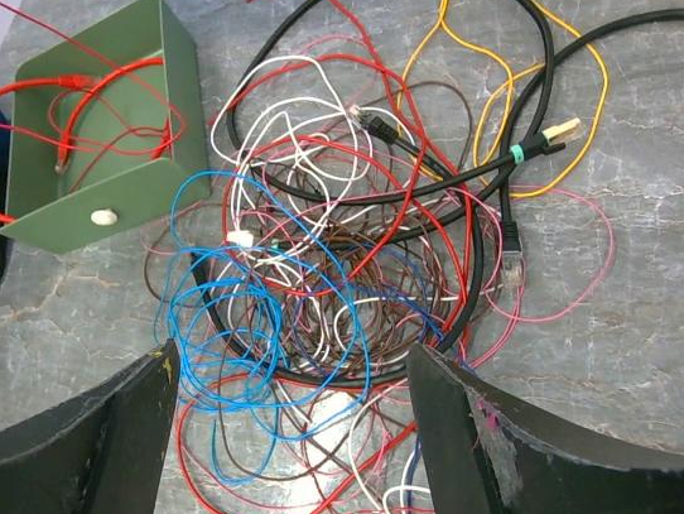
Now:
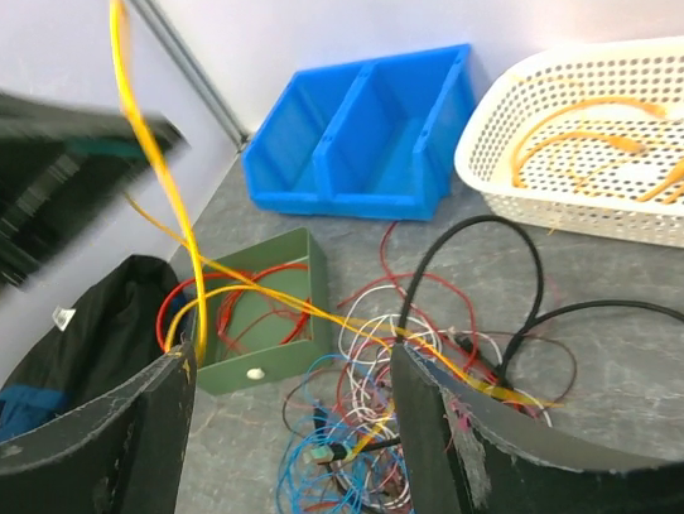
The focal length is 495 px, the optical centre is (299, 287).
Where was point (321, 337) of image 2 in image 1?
[188, 155]
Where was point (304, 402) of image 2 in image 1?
[177, 248]
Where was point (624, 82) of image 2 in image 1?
out of view
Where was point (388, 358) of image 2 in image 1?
[286, 176]
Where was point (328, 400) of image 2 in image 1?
[210, 243]
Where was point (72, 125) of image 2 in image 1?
moved
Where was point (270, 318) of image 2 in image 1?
[125, 141]
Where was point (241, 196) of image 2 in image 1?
out of view
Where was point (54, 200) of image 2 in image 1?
moved
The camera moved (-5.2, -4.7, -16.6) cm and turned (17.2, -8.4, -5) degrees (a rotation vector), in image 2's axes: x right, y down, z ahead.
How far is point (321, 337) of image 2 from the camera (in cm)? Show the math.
In image 1: (188, 155)
Lens distortion: small
With the camera's turn undone = (188, 155) rotated by (-17.2, 8.4, 5) degrees = (270, 302)
Disparity in x = 270 - 321 = -51 px
Pixels from centre = 270 - 299 = -29 px
Depth = (focal length * move right - pixels from centre * move ahead) / disparity = (495 * (-5.2) - (-29) * (-16.6)) / (-51) = (-2574 - 481.4) / (-51) = -3055.4 / (-51) = 59.9 cm
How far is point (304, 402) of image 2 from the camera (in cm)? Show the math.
In image 1: (177, 248)
Lens distortion: small
With the camera's turn undone = (177, 248) rotated by (-17.2, 8.4, 5) degrees = (248, 390)
Disparity in x = 248 - 304 = -56 px
Pixels from centre = 248 - 299 = -51 px
Depth = (focal length * move right - pixels from centre * move ahead) / disparity = (495 * (-5.2) - (-51) * (-16.6)) / (-56) = (-2574 - 846.6) / (-56) = -3420.6 / (-56) = 61.1 cm
